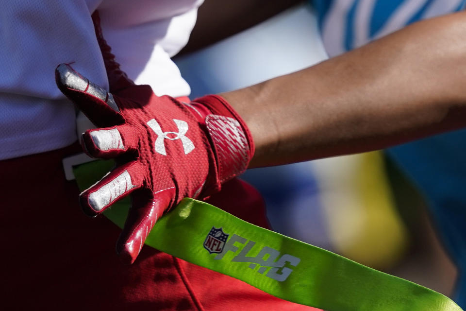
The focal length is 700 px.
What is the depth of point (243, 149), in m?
0.697
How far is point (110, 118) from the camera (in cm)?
63.4
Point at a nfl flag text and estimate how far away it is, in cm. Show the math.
Position in the image: (245, 248)
Opposite edges: (206, 237), (292, 269)
Apparent size = √((292 - 206)² + (269 - 237)²) = 92 px
Physical size ≈ 9.2 cm
Distance = focal length × physical size / apparent size = 700 × 9.2 / 92 = 70.0 cm
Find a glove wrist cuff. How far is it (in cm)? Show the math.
Position in the image: (227, 137)
Opposite edges: (214, 95), (238, 175)
Apparent size = √((238 - 214)² + (175 - 95)²) = 84 px
Physical size ≈ 8.3 cm
Distance = focal length × physical size / apparent size = 700 × 8.3 / 84 = 69.2 cm
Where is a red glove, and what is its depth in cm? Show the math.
Position in the image: (154, 148)
Opposite edges: (57, 84), (220, 185)
Apparent size = √((220 - 57)² + (185 - 84)²) = 192 px
Physical size ≈ 17.9 cm
Distance = focal length × physical size / apparent size = 700 × 17.9 / 192 = 65.3 cm
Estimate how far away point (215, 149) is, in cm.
68.4
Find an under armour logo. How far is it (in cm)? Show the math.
Position in the image: (165, 135)
Opposite edges: (147, 124), (193, 144)
Apparent size = √((193 - 147)² + (144 - 124)²) = 50 px
Physical size ≈ 4.8 cm
Distance = focal length × physical size / apparent size = 700 × 4.8 / 50 = 67.2 cm
